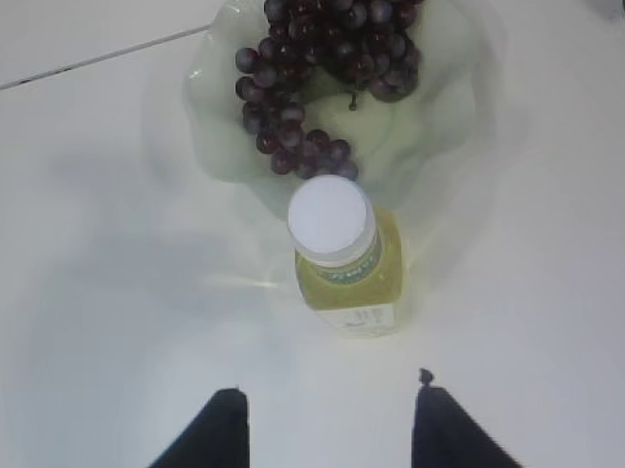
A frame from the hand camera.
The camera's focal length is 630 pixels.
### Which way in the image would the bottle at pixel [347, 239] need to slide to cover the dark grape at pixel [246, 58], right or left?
left

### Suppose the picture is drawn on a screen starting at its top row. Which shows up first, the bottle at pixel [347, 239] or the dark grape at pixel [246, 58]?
the dark grape

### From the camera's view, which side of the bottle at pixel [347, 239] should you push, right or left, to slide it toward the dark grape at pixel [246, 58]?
right

